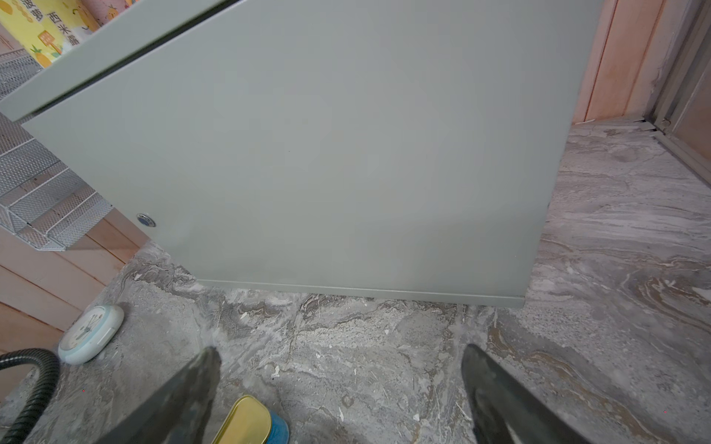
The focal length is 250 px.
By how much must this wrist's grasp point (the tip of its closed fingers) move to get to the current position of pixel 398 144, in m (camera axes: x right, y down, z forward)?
(0.046, -0.101, 0.091)

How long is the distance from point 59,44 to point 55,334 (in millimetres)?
666

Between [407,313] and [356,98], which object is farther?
[407,313]

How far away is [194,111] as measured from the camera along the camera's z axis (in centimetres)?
21.3

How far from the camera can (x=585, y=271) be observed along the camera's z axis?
28.6cm

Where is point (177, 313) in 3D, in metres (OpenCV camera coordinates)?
(-0.300, 0.172, 0.467)

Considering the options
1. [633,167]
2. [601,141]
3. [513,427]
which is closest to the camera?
[513,427]

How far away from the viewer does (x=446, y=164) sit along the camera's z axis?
18.5 cm

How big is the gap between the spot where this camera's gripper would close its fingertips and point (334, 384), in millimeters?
242

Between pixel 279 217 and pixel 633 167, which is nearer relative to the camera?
pixel 279 217

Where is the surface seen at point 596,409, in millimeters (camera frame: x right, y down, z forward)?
(222, 155, 213)

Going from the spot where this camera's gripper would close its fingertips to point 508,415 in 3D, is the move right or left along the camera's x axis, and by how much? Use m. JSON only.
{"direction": "right", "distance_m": 0.050}

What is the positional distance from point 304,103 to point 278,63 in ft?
0.095

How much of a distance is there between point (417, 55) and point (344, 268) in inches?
9.24

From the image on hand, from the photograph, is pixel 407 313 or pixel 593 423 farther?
pixel 407 313

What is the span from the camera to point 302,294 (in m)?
0.400

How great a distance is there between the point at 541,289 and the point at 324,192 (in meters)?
0.274

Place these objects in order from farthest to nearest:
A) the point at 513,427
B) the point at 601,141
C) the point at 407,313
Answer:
the point at 601,141 > the point at 407,313 > the point at 513,427

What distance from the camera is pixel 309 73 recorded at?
16.7 cm

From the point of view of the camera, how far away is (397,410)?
25.7cm

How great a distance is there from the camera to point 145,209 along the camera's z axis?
352mm

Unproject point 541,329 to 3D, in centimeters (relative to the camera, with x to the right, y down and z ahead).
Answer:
(21.6, 11.2, 26.3)

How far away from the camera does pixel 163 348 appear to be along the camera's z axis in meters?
0.422

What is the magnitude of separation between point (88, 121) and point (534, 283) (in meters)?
0.521

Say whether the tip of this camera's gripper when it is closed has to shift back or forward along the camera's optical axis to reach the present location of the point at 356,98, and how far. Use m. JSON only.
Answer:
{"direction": "forward", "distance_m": 0.076}

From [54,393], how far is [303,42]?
682mm

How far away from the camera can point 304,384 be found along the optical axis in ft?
1.002
